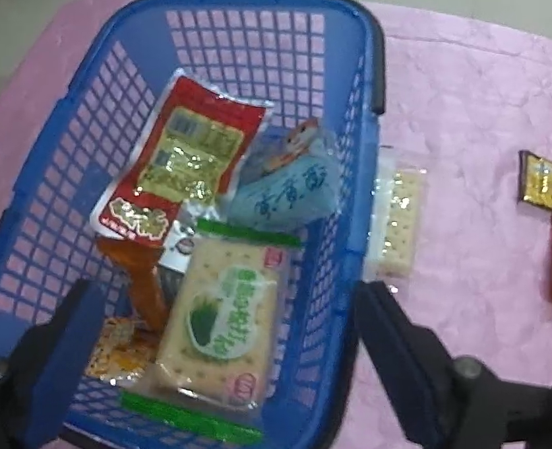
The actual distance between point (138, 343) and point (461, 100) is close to 13 in.
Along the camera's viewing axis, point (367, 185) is 7 in out.
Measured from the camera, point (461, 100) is 13 in away.
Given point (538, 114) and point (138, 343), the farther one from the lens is point (538, 114).
